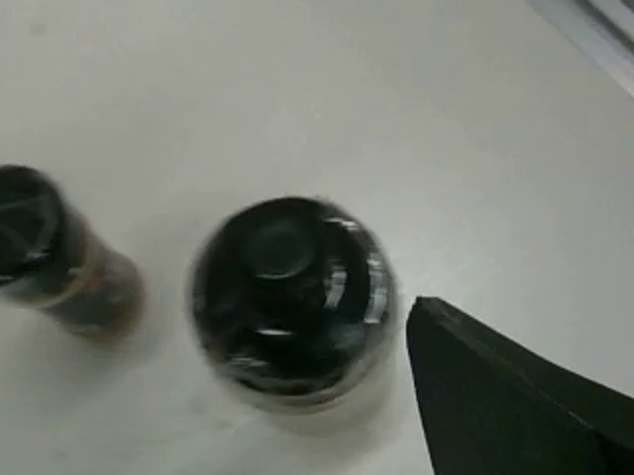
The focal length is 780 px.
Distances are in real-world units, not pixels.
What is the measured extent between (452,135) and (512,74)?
0.130ft

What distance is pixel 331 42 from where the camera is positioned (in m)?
0.37

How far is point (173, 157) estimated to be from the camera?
1.163 ft

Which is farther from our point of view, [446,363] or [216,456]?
[216,456]

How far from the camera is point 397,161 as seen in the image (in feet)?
1.14

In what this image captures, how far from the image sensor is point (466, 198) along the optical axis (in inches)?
13.42

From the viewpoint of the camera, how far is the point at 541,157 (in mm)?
345

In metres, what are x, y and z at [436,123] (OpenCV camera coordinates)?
(0.052, -0.050, 0.353)

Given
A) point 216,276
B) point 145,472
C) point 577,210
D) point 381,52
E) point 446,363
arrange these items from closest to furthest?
point 446,363 < point 216,276 < point 145,472 < point 577,210 < point 381,52

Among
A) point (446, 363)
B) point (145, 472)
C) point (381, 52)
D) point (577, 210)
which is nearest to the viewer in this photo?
point (446, 363)

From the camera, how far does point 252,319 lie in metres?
0.21

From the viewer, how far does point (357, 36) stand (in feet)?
1.21

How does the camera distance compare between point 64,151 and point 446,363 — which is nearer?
point 446,363

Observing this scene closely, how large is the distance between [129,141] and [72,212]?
125 mm

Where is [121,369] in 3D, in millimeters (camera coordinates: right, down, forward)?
(-83, 56, 325)

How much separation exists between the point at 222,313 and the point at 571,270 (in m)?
0.17

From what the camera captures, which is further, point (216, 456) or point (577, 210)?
point (577, 210)

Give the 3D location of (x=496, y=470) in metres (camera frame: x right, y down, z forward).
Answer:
(0.024, 0.031, 0.110)

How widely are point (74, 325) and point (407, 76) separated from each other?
18.4cm

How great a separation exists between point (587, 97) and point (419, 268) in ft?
0.35

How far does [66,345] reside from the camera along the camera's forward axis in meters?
0.33

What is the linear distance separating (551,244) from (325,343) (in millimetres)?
155

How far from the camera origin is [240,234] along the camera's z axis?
0.20m
